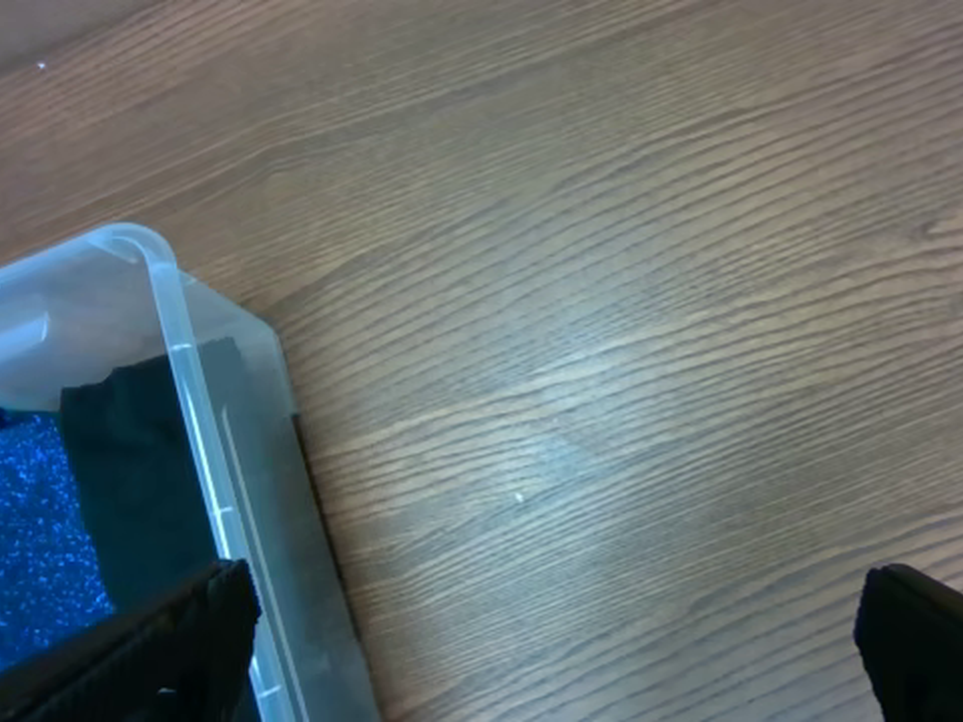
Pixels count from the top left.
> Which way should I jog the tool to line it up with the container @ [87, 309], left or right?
left
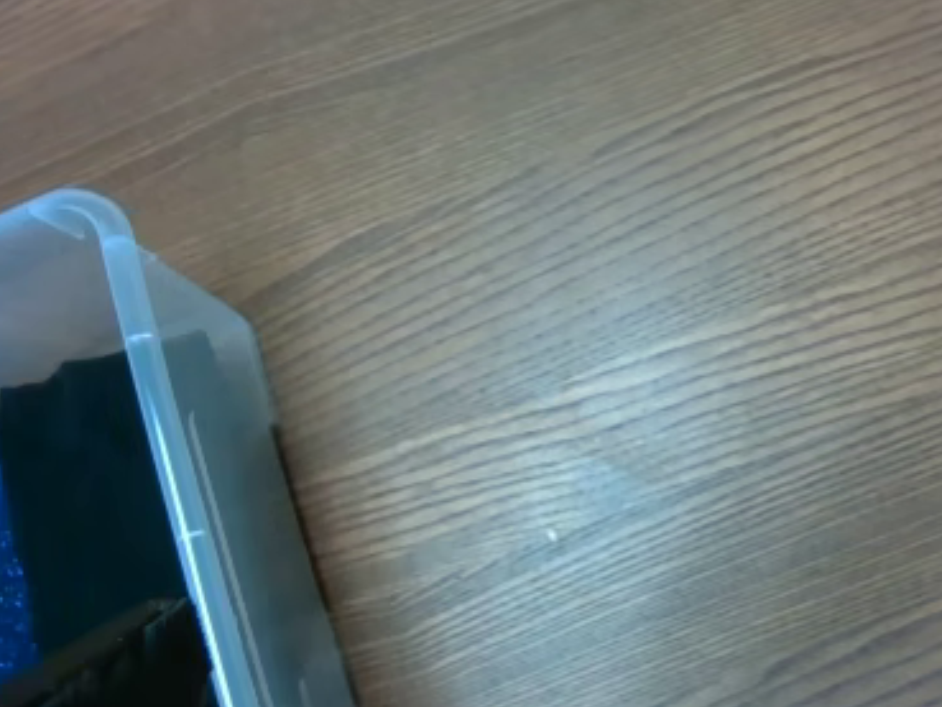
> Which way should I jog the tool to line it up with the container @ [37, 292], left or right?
left
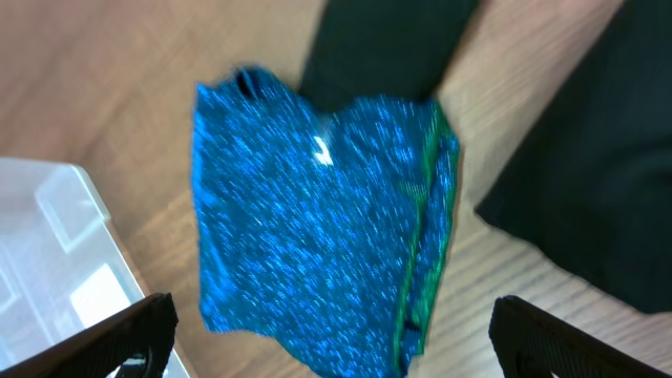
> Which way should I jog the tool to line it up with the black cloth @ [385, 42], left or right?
right
